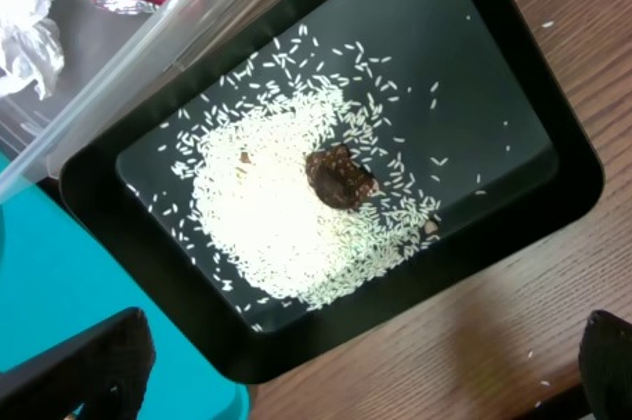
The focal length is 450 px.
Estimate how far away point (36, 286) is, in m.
0.328
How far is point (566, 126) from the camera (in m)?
0.250
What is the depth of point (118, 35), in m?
0.267
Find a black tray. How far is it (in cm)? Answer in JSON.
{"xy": [541, 184], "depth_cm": 28.4}
